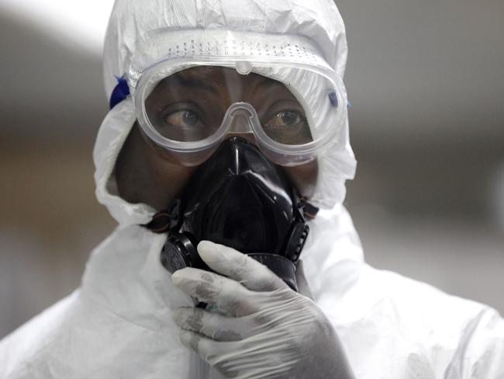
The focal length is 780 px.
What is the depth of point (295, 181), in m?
0.631
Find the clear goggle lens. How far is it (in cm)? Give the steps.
Pixel: (240, 109)
Edges: (135, 104), (344, 112)
Size in the image = sqrt((344 - 135)**2 + (112 - 104)**2) = 209 px
Real size ~ 16.1 cm
Depth = focal length * real size / size in the image = 780 * 16.1 / 209 = 60.1 cm
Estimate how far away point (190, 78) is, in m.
0.593
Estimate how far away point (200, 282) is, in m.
0.533
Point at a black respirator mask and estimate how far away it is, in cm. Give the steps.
Pixel: (236, 212)
Edges: (153, 218), (303, 210)
Size in the image = sqrt((303 - 153)**2 + (218 - 210)**2) = 150 px
Real size ~ 11.2 cm
Depth = focal length * real size / size in the image = 780 * 11.2 / 150 = 58.2 cm
